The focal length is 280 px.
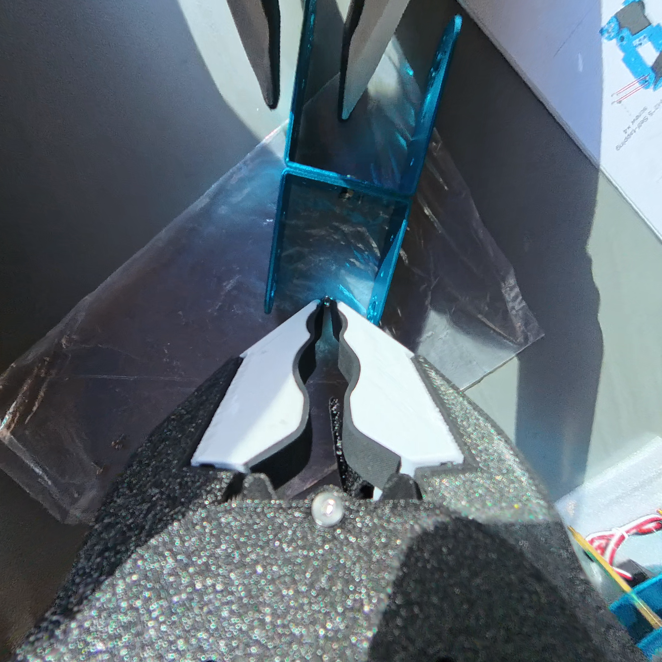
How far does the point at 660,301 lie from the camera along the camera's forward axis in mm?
167

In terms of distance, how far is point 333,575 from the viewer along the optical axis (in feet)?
0.14

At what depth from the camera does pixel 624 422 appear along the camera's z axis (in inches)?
7.62

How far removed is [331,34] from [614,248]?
18.1cm

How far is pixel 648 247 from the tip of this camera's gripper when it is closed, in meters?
0.18

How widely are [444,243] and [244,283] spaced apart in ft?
0.36

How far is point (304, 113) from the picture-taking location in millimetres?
127

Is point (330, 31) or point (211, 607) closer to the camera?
point (211, 607)

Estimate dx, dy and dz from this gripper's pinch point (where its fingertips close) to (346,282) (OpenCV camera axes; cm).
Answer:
(0.9, -1.2, 0.1)

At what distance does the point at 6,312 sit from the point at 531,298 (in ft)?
0.95

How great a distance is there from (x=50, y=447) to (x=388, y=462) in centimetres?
21.9

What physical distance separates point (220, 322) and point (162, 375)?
0.159ft

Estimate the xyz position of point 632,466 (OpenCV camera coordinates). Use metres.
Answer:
(0.218, 0.098, 0.201)

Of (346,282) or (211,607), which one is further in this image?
(346,282)

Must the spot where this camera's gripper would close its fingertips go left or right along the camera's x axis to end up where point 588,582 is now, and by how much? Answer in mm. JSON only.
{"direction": "right", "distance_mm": 43}

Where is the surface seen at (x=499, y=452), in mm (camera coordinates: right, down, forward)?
(40, 28, 65)

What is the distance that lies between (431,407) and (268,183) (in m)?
0.12

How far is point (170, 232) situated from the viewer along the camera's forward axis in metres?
0.14

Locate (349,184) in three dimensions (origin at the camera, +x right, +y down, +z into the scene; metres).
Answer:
(0.008, -0.060, 0.114)

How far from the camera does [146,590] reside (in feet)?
0.14

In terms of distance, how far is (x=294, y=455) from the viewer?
72mm

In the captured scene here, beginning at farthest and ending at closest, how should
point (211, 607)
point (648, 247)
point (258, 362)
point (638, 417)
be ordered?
point (638, 417) > point (648, 247) > point (258, 362) > point (211, 607)

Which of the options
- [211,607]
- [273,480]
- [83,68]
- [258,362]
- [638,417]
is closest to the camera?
[211,607]

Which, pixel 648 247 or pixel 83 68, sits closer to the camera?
pixel 83 68

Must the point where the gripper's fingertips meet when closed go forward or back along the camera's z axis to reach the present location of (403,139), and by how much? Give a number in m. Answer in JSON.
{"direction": "back", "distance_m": 0.020}

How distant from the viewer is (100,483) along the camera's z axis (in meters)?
0.18

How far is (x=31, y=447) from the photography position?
17.1 cm
